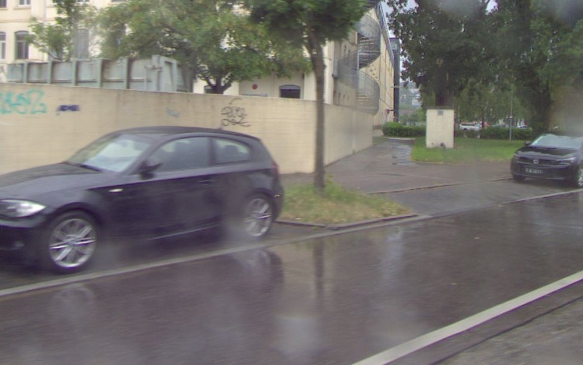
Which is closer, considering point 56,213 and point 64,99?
point 56,213

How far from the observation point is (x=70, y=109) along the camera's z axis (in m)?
10.9

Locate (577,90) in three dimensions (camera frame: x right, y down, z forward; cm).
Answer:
(1599, -512, 3546)

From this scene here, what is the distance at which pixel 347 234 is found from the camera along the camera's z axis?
33.1ft

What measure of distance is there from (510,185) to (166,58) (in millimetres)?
9900

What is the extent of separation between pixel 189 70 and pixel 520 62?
27.5 m

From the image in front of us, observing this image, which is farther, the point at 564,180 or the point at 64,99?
the point at 564,180

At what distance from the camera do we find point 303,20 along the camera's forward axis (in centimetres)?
1014

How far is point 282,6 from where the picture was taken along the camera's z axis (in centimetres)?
924

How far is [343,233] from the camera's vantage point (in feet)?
31.5

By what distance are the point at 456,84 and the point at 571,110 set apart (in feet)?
53.8

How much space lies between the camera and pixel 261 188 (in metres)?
7.95

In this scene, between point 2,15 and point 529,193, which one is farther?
point 2,15

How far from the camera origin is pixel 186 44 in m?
18.2

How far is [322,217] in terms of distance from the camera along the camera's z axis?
9.11 metres

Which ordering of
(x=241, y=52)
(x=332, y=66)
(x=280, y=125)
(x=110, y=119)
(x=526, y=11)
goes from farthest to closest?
(x=332, y=66) > (x=526, y=11) > (x=241, y=52) > (x=280, y=125) > (x=110, y=119)

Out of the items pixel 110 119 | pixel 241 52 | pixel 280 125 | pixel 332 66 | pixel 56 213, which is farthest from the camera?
pixel 332 66

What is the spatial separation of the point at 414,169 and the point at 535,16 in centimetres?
2158

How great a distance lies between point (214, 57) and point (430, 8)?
40349 millimetres

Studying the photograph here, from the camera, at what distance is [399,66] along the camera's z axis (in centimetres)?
5098

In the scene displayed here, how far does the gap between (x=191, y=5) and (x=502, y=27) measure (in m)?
27.1

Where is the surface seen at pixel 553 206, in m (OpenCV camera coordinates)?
(6.79, 0.53, 16.69)

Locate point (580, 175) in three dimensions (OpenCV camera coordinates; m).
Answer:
(8.29, -0.26, 18.51)
